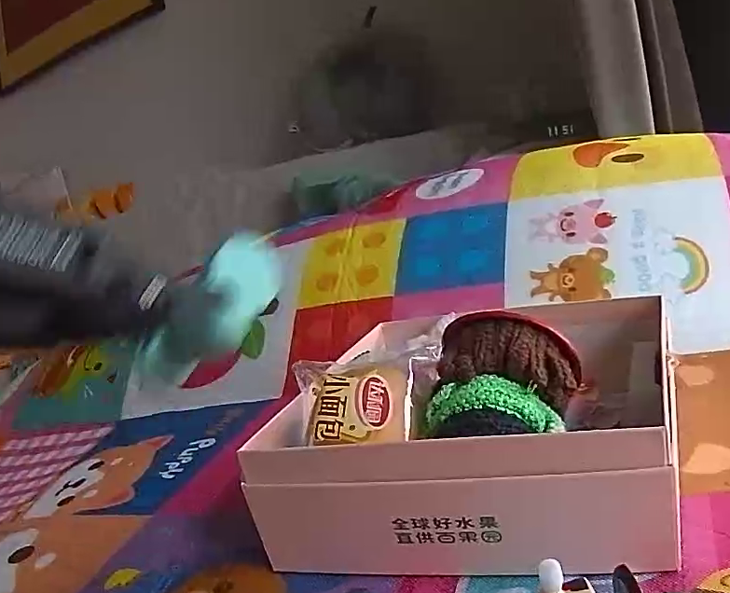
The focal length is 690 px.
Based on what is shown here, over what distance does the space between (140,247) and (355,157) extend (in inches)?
22.81

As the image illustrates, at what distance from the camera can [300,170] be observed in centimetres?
141.6

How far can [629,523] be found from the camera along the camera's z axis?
0.252 metres

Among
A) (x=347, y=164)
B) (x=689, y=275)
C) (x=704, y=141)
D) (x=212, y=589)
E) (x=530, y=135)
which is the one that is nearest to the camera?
(x=212, y=589)

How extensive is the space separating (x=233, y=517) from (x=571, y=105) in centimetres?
107.1

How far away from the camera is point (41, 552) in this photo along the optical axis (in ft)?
1.390

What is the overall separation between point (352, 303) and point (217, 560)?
31.8 cm

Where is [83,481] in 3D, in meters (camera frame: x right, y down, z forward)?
(-0.243, 0.141, 0.539)

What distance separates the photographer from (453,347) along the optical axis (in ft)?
1.176

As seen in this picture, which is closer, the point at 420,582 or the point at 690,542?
the point at 690,542

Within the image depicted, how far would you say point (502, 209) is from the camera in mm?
637

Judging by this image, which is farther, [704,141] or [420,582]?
[704,141]

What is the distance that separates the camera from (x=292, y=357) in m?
0.635

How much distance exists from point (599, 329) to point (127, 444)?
1.398 ft

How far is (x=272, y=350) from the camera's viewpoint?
0.648 meters

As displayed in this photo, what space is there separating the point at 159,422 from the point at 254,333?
124mm

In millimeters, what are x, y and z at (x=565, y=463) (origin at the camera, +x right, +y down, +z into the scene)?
(78, 65, 258)

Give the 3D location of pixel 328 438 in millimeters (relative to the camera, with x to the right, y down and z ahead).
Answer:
(-18, 65, 320)

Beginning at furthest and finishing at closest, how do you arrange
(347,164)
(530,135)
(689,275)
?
(347,164)
(530,135)
(689,275)

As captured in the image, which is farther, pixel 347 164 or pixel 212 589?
pixel 347 164

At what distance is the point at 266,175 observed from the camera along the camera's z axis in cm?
145.6

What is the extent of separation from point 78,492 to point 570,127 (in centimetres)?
101.7

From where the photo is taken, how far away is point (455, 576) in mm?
293
